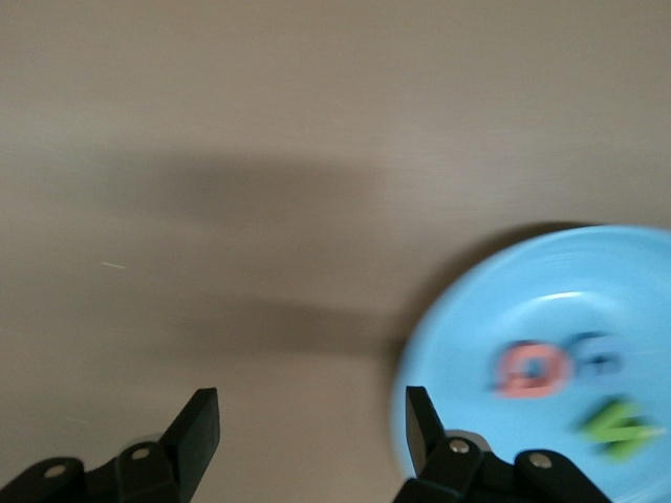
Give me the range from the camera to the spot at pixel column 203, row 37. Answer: 0.214 meters.
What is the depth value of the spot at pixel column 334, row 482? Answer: 0.251 meters.
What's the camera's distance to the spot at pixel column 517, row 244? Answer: 0.223 meters.
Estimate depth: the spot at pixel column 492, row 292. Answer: 0.216 meters.
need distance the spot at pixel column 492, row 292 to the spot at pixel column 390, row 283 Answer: 0.055 meters.
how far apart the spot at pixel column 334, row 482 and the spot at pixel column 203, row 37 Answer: 0.270 meters.
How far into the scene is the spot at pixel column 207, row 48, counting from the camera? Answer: 0.215 meters.
